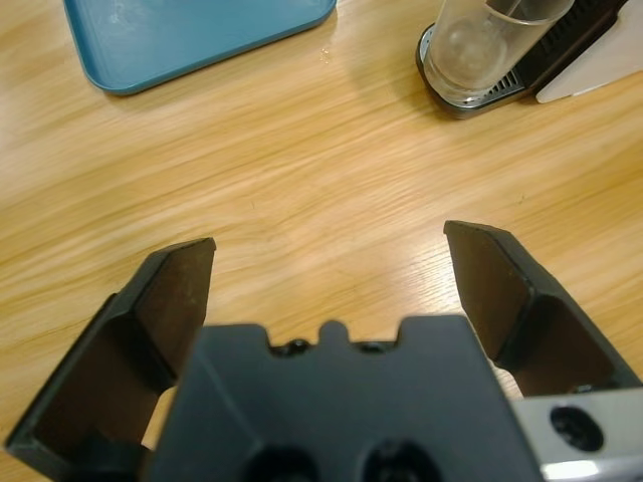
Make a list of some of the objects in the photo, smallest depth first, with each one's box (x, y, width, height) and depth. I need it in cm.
black coffee machine: [416, 0, 223, 118], 18.2 cm
clear glass cup: [424, 0, 150, 103], 19.6 cm
blue plastic tray: [64, 0, 272, 94], 26.6 cm

